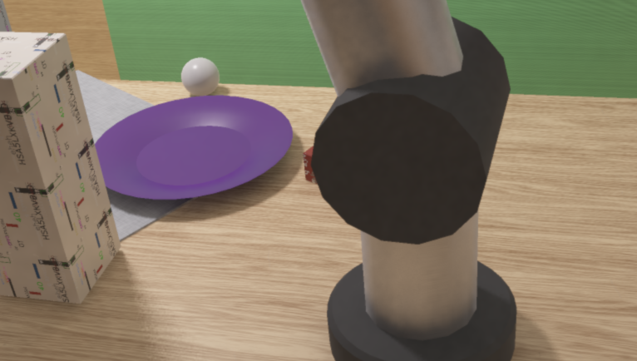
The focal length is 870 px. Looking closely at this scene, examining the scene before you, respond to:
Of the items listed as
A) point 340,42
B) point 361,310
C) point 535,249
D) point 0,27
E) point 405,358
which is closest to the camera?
point 340,42

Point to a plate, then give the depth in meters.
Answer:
[192, 146], 0.876 meters

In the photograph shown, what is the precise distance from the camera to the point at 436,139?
0.467 metres

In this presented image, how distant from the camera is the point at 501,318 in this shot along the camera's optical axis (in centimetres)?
58.4

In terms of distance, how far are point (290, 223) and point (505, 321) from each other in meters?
0.240

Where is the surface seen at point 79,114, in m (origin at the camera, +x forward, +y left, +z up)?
(0.666, 0.183, 0.051)

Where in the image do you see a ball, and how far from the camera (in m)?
[200, 76], 0.956 m

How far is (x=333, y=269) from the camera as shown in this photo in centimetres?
70.0

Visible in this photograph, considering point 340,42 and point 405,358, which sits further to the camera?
point 405,358

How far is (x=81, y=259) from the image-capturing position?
68.3 centimetres

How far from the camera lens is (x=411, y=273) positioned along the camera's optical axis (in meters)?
0.544

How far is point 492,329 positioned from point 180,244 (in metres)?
0.295

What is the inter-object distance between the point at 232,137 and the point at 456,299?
0.387m

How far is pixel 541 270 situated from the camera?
677 millimetres

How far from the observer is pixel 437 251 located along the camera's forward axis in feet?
1.756

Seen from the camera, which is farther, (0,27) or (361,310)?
(0,27)

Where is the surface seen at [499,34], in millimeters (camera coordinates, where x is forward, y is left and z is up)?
(1219, -255, 206)

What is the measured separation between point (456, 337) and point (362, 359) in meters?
0.064

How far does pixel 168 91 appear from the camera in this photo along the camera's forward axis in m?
1.003

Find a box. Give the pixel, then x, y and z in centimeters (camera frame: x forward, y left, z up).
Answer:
(36, 170), at (61.9, 20.2, 0.7)
